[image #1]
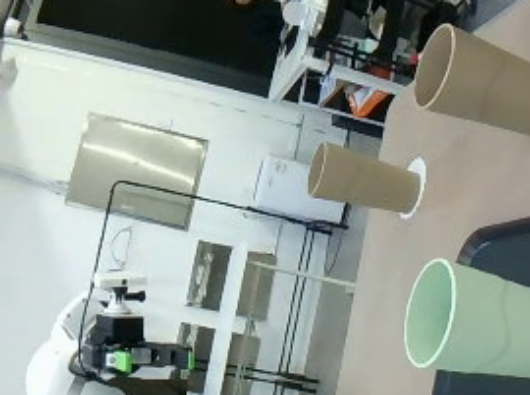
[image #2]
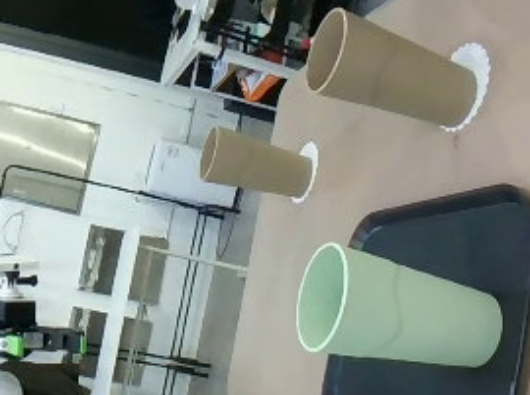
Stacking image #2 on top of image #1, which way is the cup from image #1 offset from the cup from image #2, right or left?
right

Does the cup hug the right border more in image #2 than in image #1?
no

